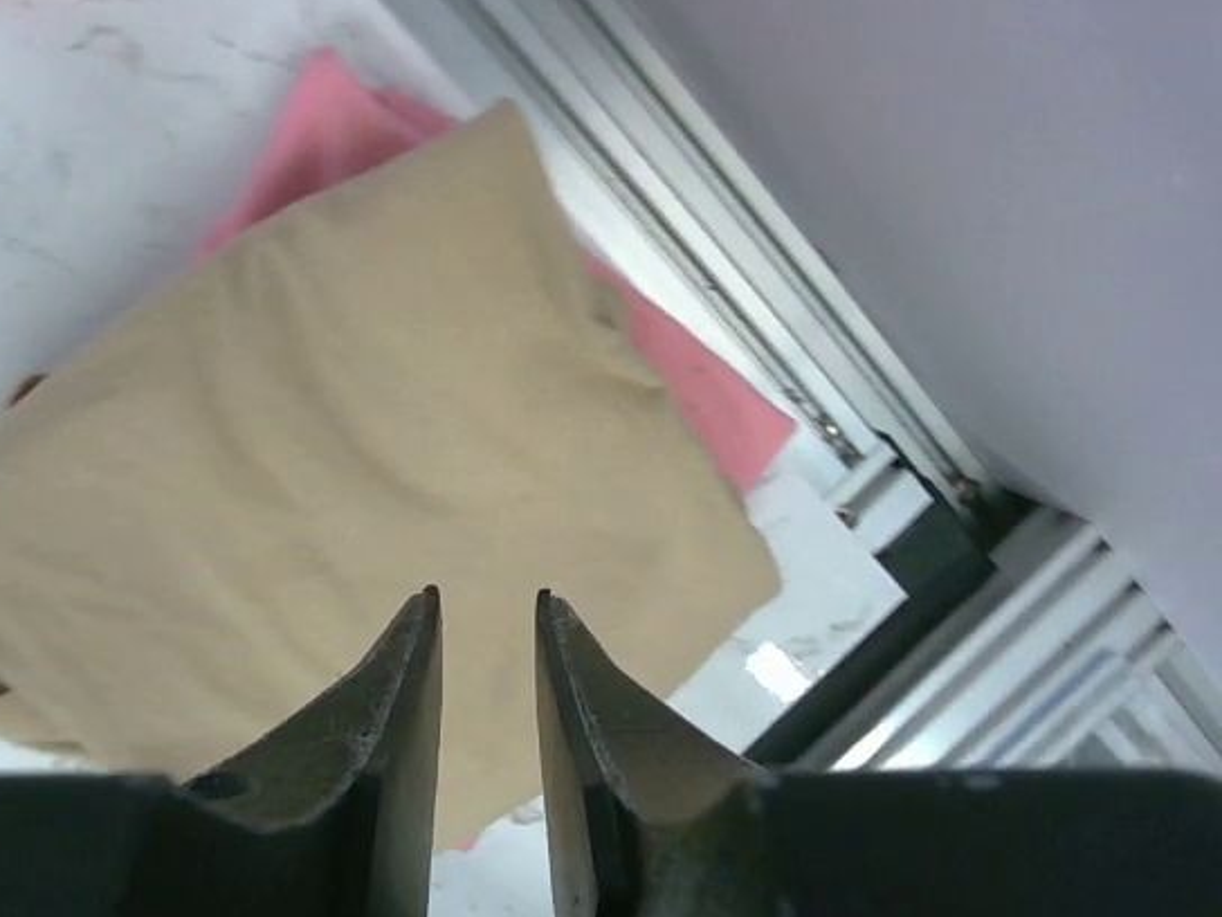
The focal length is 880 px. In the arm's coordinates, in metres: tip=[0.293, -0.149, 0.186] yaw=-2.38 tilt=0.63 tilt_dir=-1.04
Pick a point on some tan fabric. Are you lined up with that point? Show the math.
Tan fabric: pixel (396, 394)
Where the gripper would land if lowered vertically: (424, 468)
Gap right in the picture ≈ -0.008 m
Gap up in the picture ≈ 0.022 m
Picture right, in the arm's axes = (cos(yaw), sin(yaw)) = (cos(-2.38), sin(-2.38)) = (-0.724, -0.690)
Picture up, in the arm's axes = (-sin(yaw), cos(yaw)) = (0.690, -0.724)
Move = gap right × picture right + gap up × picture up = -0.008 × (-0.724, -0.690) + 0.022 × (0.690, -0.724) = (0.021, -0.010) m
Target = tip + move = (0.293, -0.149) + (0.021, -0.010) = (0.314, -0.159) m
Length of the move = √(0.021² + (-0.010)²) = 0.023 m
Lined up (within 0.02 m)? 0.023 ≥ 0.02, so no
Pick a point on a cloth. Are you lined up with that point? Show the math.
Cloth: pixel (340, 129)
Where the gripper would land if lowered vertically: (424, 468)
Gap right in the picture ≈ -0.021 m
Gap up in the picture ≈ 0.097 m
Picture right, in the arm's axes = (cos(yaw), sin(yaw)) = (cos(-2.38), sin(-2.38)) = (-0.724, -0.690)
Picture up, in the arm's axes = (-sin(yaw), cos(yaw)) = (0.690, -0.724)
Move = gap right × picture right + gap up × picture up = -0.021 × (-0.724, -0.690) + 0.097 × (0.690, -0.724) = (0.082, -0.056) m
Target = tip + move = (0.293, -0.149) + (0.082, -0.056) = (0.375, -0.205) m
Length of the move = √(0.082² + (-0.056)²) = 0.099 m
Lined up (within 0.02 m)? 0.099 ≥ 0.02, so no
